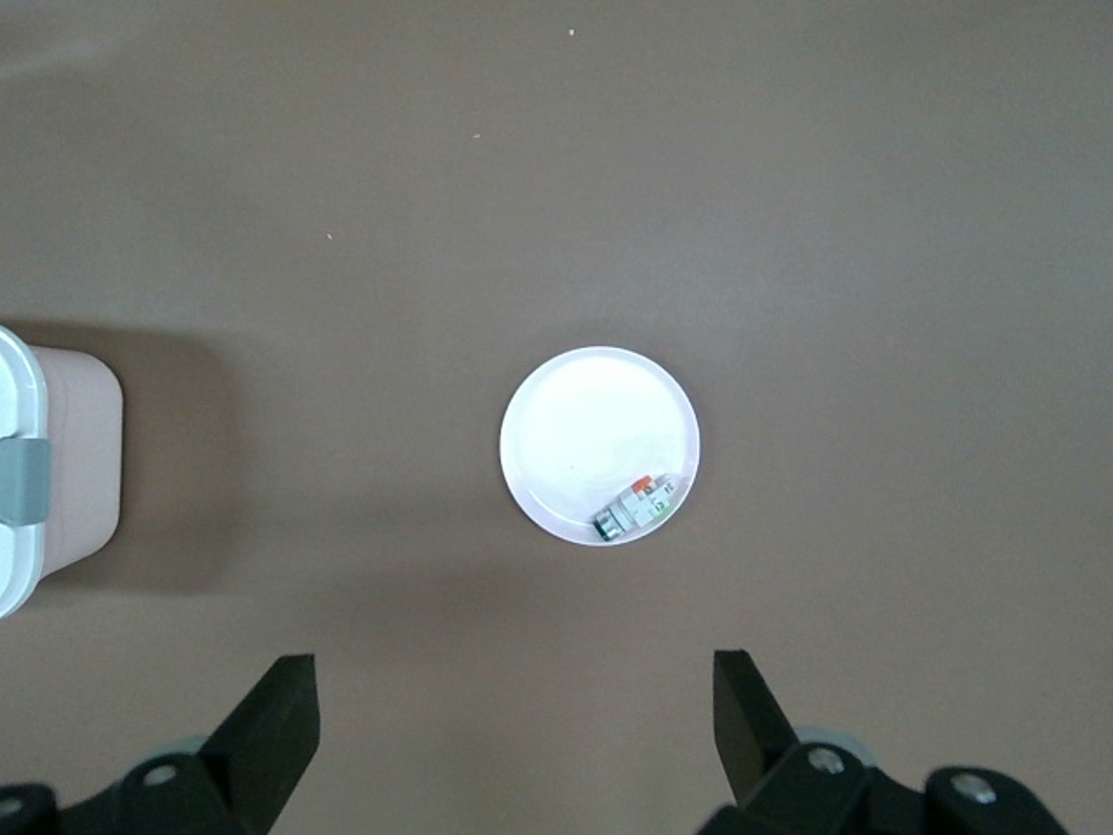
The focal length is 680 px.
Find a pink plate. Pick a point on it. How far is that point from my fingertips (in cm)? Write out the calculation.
Where the fingertips would meet: at (515, 665), depth ≈ 16.4 cm
Pink plate: at (576, 437), depth ≈ 63.6 cm
Forward = object depth − fingertip depth = 63.6 − 16.4 = 47.2 cm
Right of the fingertips ≈ 2.6 cm
Down from the fingertips ≈ -4.4 cm
Total distance = √(forward² + right² + down²) = √(47.2² + 2.6² + (-4.4)²) = 47.5 cm
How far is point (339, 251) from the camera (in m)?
0.636
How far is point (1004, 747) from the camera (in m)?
0.646
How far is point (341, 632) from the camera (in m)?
0.656
